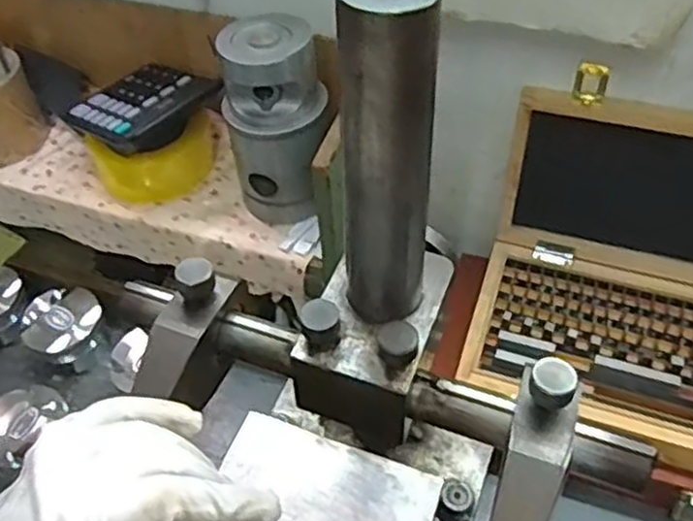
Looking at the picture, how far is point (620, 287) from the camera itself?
719 mm

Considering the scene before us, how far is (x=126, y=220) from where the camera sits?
0.700 m

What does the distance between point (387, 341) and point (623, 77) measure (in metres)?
0.391

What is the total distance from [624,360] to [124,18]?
599 millimetres

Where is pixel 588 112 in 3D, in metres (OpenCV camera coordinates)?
(0.210, -0.131, 0.630)

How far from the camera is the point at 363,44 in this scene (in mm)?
262

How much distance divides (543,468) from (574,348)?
38.4 centimetres

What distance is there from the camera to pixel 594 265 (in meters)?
0.736

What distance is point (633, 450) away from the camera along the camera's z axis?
33.6cm

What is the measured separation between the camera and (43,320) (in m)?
0.764

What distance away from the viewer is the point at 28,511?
0.935 feet

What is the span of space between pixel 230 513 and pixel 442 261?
17.7cm

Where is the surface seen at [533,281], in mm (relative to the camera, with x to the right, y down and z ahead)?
(184, 18, 730)

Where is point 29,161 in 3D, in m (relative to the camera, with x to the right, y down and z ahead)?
(-0.332, -0.106, 0.750)

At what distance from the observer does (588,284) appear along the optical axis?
72.6cm

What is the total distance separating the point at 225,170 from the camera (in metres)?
0.744
